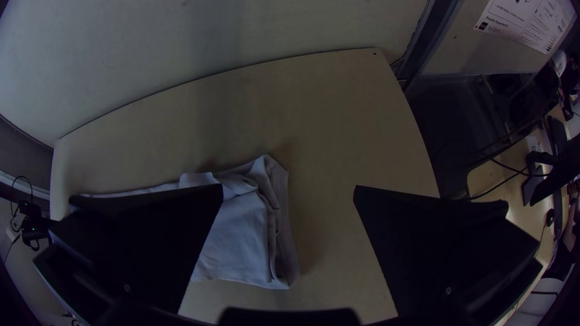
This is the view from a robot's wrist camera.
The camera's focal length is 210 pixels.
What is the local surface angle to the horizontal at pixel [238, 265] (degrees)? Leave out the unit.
14
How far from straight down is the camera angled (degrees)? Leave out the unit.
14
